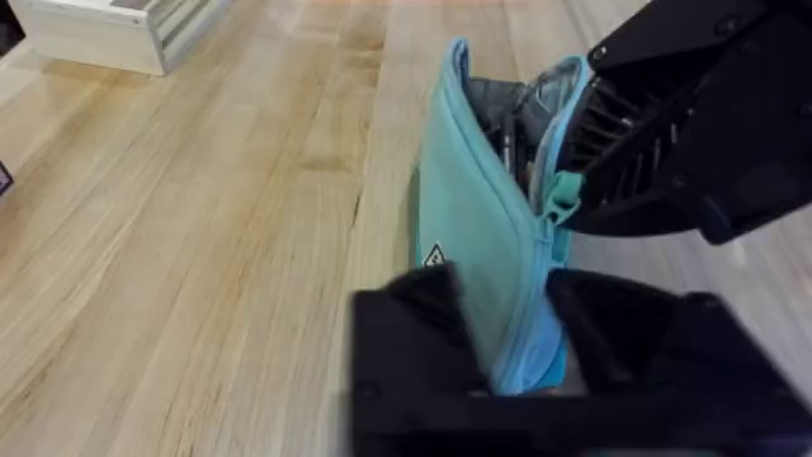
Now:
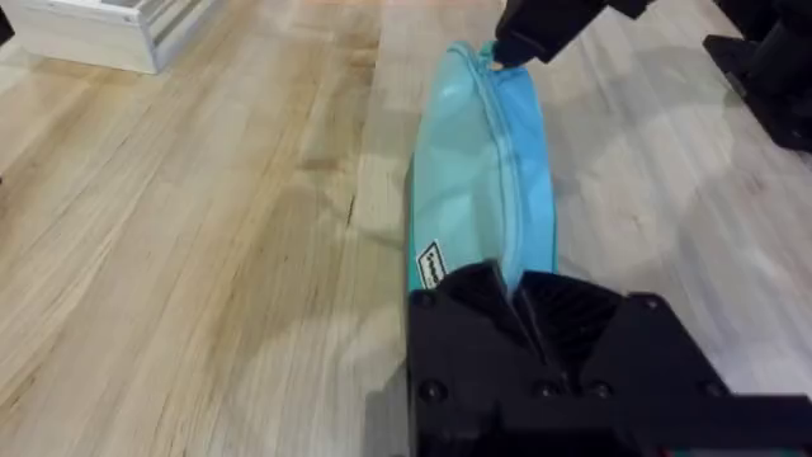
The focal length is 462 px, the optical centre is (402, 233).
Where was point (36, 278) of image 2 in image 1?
[47, 276]
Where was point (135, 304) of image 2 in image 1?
[143, 301]
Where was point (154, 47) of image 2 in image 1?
[162, 49]
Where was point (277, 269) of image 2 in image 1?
[283, 268]
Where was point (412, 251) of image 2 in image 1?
[419, 253]
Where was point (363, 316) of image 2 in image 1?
hidden
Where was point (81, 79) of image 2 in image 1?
[91, 81]
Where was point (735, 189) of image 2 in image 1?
hidden
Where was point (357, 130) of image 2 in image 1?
[362, 130]
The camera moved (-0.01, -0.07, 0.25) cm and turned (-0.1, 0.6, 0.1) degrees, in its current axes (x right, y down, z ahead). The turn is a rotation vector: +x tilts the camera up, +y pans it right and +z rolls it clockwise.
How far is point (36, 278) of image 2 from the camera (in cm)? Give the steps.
Same point in image 1: (47, 276)
Lens distortion: small
Without the rotation = (47, 276) rotated by (0.1, -0.6, -0.1) degrees = (39, 276)
Disparity in x = 39 − 36 = 3 px, too small to triangulate
Estimated depth ≈ 26.3 cm
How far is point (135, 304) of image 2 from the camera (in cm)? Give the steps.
Same point in image 1: (143, 301)
Lens distortion: small
Without the rotation = (143, 301) rotated by (0.1, -0.6, -0.1) degrees = (137, 301)
Disparity in y = 301 − 304 = -3 px, too small to triangulate
Estimated depth ≈ 25.8 cm
